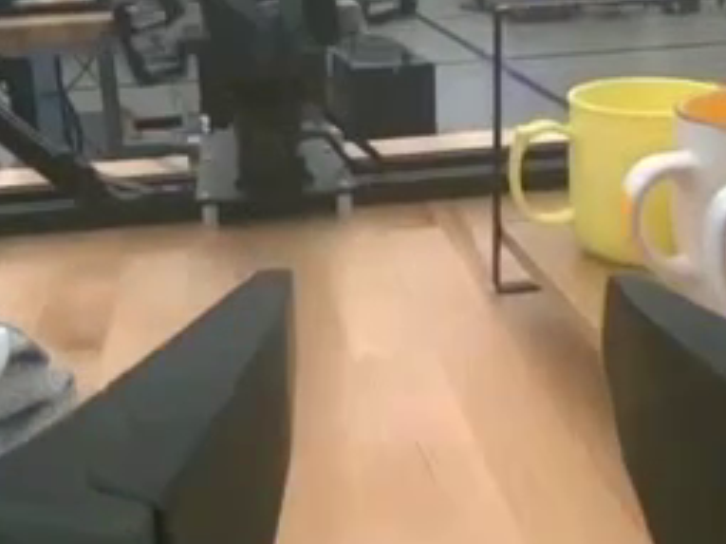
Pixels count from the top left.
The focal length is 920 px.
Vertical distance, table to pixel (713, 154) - 5.4 in
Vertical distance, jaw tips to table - 8.3 in
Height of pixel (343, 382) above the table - 0.0 in
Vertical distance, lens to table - 10.4 in
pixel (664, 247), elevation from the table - 3.3 in
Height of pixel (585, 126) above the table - 4.9 in
